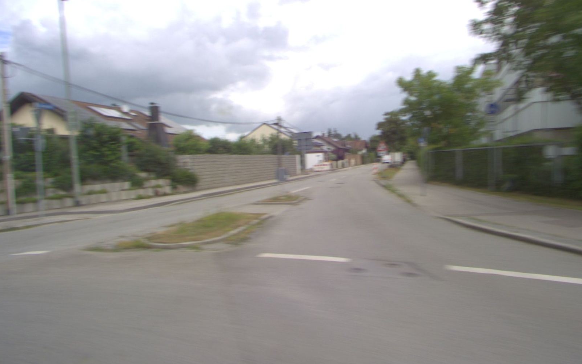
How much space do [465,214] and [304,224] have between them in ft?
15.1

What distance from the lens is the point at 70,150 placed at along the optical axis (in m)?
16.5

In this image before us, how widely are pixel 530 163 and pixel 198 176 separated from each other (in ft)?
55.8

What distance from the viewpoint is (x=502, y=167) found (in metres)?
13.5

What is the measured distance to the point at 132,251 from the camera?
7.07m

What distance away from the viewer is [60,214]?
513 inches

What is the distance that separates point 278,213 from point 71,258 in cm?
620

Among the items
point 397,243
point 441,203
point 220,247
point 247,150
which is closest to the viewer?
point 397,243

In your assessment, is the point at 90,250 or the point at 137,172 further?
the point at 137,172

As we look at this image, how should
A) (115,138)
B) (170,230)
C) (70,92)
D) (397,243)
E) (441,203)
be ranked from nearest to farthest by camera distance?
(397,243)
(170,230)
(441,203)
(70,92)
(115,138)

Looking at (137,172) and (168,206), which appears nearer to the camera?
(168,206)

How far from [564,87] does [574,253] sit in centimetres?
570

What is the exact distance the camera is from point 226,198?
60.0ft

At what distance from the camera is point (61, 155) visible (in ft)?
53.0

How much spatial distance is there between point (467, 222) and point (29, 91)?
35827 millimetres

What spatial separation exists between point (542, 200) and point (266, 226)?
28.2 feet

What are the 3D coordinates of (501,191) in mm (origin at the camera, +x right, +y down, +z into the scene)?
(8167, 368, 13352)

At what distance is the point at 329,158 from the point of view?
6020cm

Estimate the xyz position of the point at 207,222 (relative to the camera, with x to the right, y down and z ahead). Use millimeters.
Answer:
(-2171, 1016, 9503)

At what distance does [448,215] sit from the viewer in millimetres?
9781

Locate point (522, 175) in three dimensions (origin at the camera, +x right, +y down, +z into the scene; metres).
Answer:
(8.32, -0.21, 12.38)

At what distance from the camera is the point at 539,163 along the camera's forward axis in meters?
11.5
